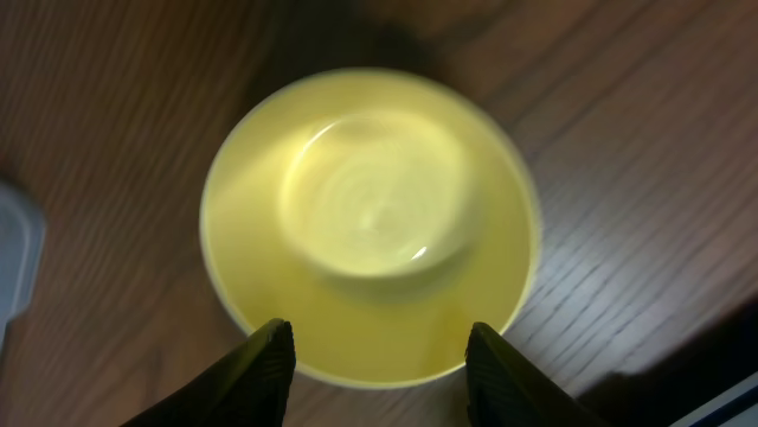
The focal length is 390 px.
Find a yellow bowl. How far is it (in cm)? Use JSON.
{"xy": [380, 324], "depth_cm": 17.4}
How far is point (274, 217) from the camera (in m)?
0.173
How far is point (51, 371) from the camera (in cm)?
24.2
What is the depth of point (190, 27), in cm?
16.4
